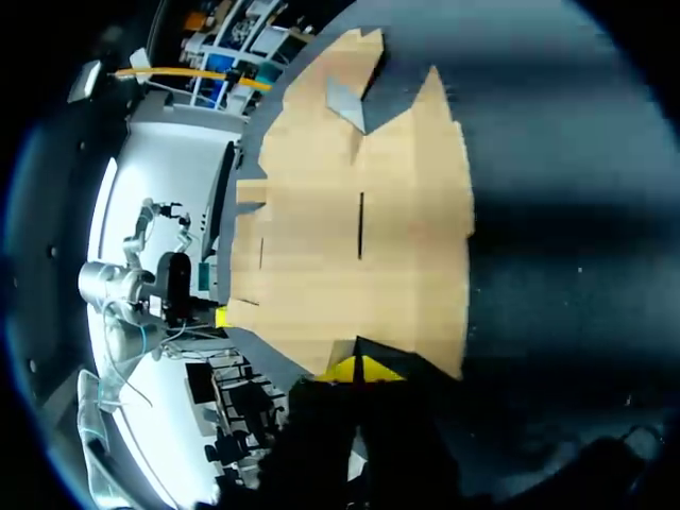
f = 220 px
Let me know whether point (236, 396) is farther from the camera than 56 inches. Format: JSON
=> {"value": true}
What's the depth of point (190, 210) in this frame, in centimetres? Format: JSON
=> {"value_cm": 241.1}
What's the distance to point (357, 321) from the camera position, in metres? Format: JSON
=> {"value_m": 0.137}
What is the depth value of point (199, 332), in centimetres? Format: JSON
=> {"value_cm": 152.5}
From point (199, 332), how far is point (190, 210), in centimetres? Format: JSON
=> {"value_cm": 191.0}
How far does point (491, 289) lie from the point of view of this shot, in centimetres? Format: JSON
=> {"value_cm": 8.0}
